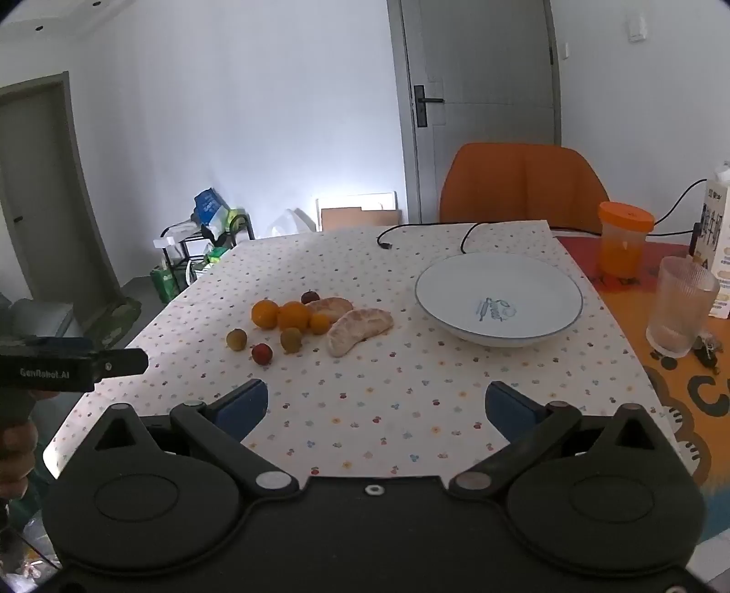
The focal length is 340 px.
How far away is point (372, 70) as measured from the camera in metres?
1.515

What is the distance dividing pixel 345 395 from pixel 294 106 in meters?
1.849

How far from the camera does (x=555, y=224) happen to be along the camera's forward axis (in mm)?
807

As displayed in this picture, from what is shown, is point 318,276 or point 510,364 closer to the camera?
point 510,364

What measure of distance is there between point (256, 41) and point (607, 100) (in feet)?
6.029

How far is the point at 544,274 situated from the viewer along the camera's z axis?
426mm

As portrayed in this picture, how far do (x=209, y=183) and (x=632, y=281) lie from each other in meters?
2.273

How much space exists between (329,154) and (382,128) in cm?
33.8

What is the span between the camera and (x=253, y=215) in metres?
2.043

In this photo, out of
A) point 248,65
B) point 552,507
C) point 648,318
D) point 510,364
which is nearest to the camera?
point 552,507

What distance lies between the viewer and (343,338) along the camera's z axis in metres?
0.386

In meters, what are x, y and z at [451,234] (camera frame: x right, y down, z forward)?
(0.149, -0.132, 0.650)

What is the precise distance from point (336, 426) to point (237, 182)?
6.697 ft

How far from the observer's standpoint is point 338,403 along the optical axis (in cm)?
31.6

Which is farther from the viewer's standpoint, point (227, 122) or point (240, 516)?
point (227, 122)

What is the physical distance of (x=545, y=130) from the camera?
1526 mm

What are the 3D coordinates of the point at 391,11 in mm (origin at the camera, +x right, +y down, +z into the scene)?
(83, -1521, 1299)

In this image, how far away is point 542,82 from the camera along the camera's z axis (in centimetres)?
138.7

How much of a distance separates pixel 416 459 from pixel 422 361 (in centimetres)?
12.2

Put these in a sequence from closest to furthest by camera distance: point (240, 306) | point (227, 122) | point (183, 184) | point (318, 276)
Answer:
point (240, 306) < point (318, 276) < point (227, 122) < point (183, 184)

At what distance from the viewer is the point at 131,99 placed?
1.638m

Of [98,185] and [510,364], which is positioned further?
[98,185]

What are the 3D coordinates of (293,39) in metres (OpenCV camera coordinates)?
(-0.460, -1.467, 1.444)
